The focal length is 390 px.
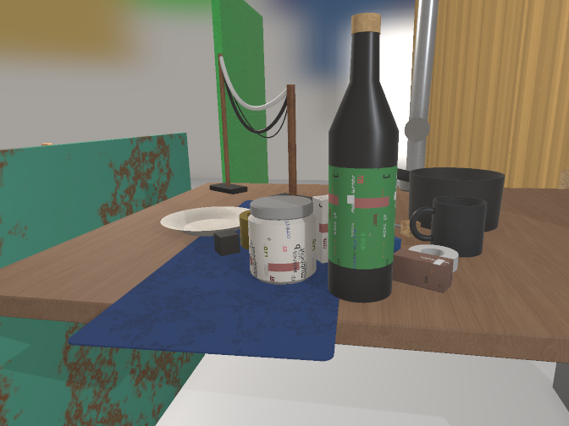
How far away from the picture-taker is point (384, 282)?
0.436m

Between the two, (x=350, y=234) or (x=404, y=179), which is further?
(x=404, y=179)

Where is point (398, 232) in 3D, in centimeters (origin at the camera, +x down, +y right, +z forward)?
(3.5, 20.3, 69.1)

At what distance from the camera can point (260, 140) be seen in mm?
2155

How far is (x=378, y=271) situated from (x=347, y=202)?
86 mm

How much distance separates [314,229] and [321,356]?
0.185 m

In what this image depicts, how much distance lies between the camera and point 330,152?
0.423 metres

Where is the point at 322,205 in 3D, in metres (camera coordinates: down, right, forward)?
(-0.010, 0.052, 0.532)

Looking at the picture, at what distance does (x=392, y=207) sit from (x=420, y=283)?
0.375ft

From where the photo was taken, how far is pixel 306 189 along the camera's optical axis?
43.85 inches

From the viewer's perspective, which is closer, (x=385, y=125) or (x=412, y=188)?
(x=385, y=125)

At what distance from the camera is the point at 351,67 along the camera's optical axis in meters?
0.406

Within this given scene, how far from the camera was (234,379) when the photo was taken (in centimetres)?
130.6

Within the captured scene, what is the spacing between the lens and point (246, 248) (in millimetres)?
621

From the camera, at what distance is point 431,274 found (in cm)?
45.8

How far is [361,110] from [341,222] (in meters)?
0.119

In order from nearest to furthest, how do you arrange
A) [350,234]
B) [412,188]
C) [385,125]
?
1. [385,125]
2. [350,234]
3. [412,188]

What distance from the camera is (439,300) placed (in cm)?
43.7

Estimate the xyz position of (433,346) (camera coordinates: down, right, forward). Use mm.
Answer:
(134, 149, 386)

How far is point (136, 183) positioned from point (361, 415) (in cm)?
89.3

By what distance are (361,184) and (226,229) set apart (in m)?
0.328

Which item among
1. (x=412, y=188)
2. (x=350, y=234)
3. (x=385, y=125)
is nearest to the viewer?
(x=385, y=125)
